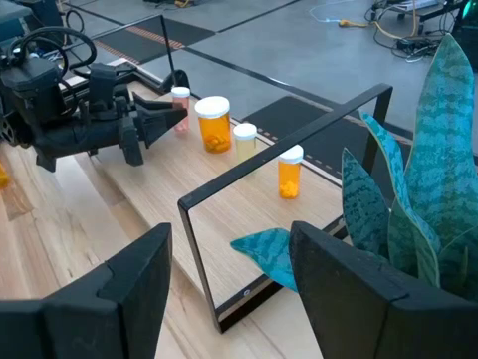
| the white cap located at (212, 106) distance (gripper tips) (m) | 0.323 |
